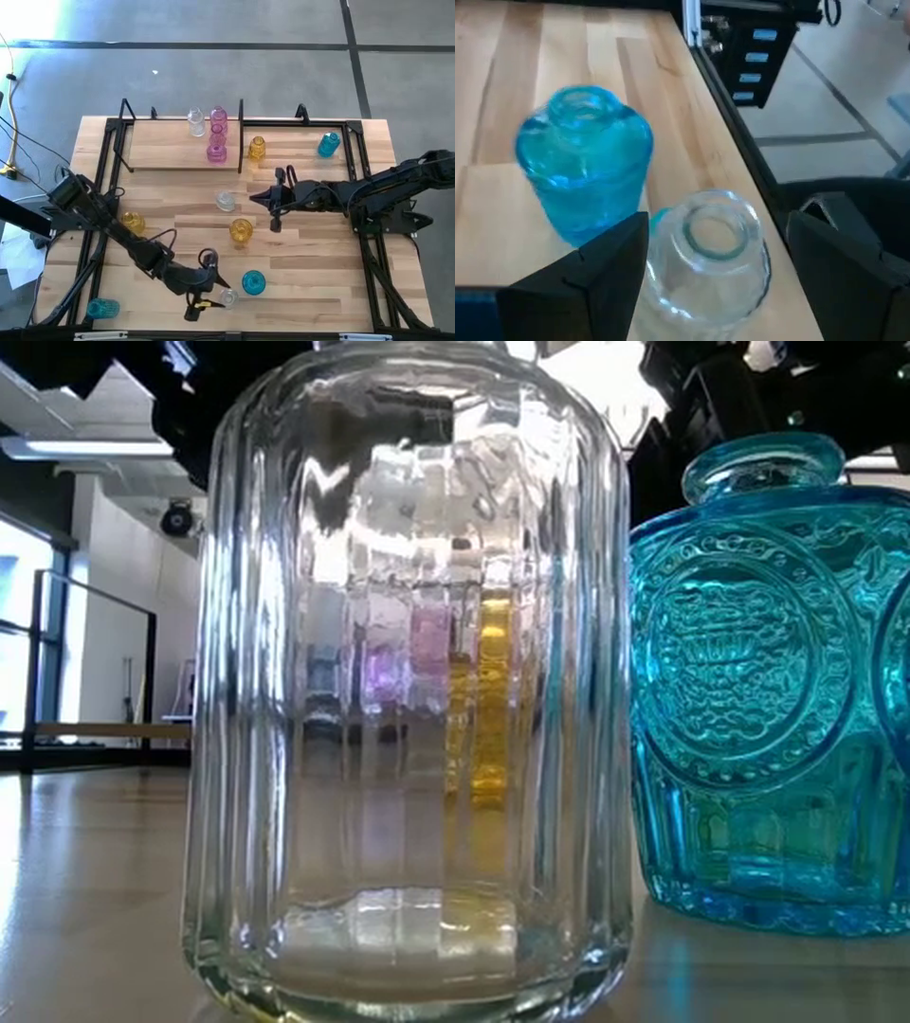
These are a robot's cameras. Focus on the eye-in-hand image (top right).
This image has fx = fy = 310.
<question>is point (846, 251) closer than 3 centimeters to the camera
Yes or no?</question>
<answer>No.</answer>
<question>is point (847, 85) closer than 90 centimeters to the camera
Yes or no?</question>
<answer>No.</answer>
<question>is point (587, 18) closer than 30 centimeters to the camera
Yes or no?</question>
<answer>No.</answer>
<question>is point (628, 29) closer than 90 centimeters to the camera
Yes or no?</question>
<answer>Yes.</answer>
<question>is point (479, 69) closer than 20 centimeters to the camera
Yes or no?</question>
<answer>No.</answer>
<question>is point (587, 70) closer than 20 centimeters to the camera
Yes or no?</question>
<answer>No.</answer>
